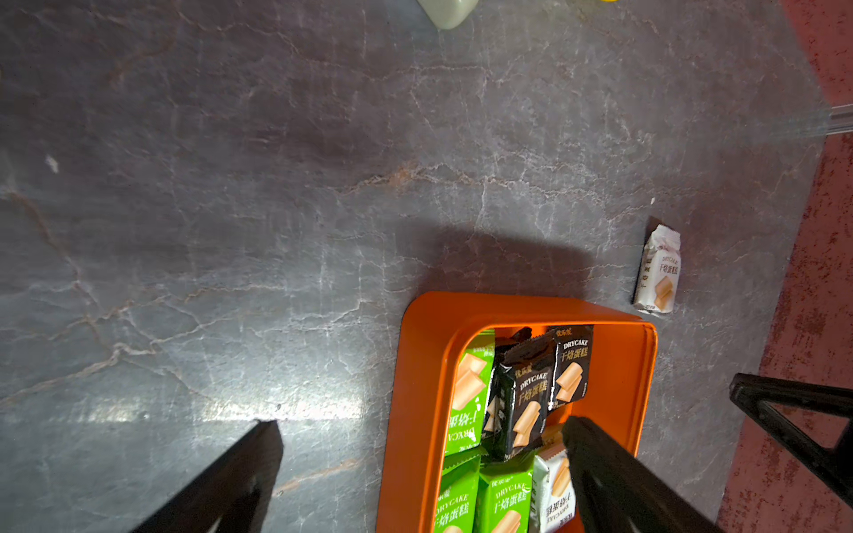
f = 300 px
side-to-side offset of the white packet seen at (662,254) from fingertips
A) 238 millimetres left
B) 238 millimetres right
Answer: B
How far should you strafe to line up with the black packet seen at (525,369)?
A) 66 millimetres left
B) 66 millimetres right
Answer: B
Along the gripper's pointing direction, would the black packet seen at (525,369) lie beyond a 34 millimetres advance?
A) Yes
B) No
Answer: A
